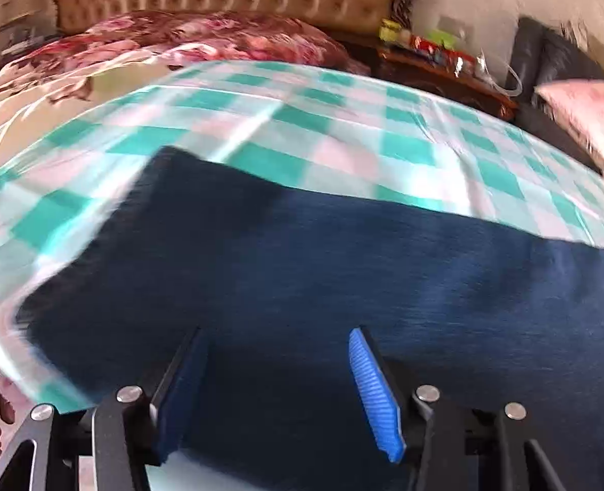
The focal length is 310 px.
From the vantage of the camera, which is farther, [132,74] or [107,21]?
[107,21]

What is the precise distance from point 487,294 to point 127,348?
0.202 m

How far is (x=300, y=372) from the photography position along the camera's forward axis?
0.125 meters

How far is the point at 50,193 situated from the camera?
7.31 inches

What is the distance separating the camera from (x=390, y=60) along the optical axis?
3.028 feet

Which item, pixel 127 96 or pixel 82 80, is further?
pixel 82 80

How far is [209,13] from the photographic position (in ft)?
3.460

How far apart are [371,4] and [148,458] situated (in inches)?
60.14

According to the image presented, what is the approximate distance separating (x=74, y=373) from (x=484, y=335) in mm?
208

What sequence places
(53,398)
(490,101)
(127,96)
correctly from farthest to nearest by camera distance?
1. (490,101)
2. (127,96)
3. (53,398)

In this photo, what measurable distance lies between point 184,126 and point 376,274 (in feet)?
0.757

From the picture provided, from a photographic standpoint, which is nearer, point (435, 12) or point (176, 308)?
point (176, 308)

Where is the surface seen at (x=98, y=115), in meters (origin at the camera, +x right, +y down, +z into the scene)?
(-0.242, -0.162, 0.297)

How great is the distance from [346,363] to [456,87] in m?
1.153

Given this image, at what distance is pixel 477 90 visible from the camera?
3.018ft

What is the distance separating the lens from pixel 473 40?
1091 millimetres

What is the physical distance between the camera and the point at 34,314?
0.115 m

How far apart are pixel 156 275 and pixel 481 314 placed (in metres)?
0.182

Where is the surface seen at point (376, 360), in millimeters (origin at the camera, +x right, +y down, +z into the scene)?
(25, 37, 95)

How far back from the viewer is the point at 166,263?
15.1 centimetres

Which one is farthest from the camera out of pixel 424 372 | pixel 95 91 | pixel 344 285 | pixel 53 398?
pixel 95 91

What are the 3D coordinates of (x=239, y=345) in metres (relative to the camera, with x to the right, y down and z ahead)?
(-0.027, 0.044, 0.130)

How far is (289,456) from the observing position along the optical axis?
0.328 ft
